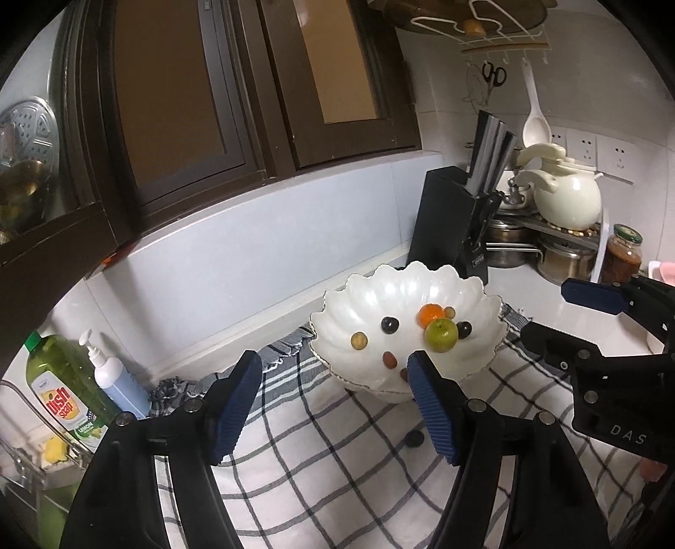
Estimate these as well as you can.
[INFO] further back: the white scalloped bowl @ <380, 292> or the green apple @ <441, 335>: The white scalloped bowl.
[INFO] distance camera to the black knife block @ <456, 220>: 38.6 cm.
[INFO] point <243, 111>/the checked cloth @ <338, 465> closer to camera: The checked cloth @ <338, 465>.
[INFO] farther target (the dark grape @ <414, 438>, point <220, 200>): Point <220, 200>.
